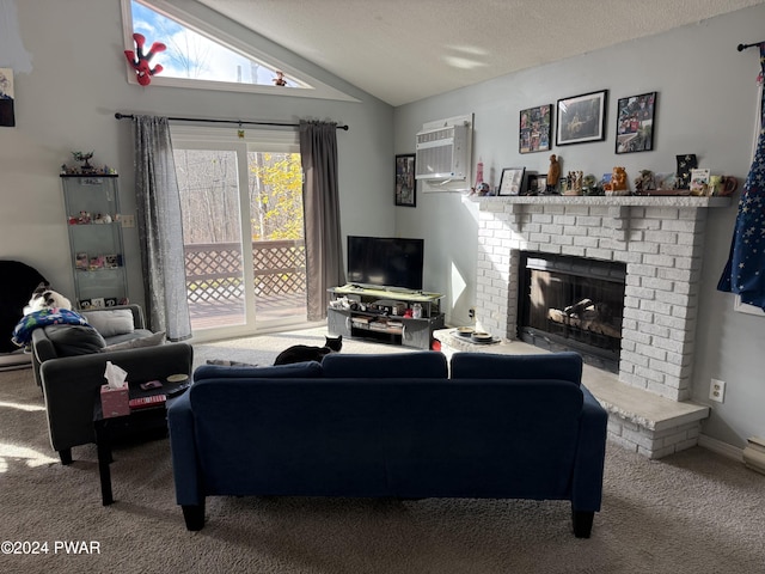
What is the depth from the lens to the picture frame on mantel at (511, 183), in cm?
434.0
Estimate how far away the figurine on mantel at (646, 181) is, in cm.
322.3
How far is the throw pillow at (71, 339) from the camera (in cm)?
295.7
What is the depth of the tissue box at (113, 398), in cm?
246.5
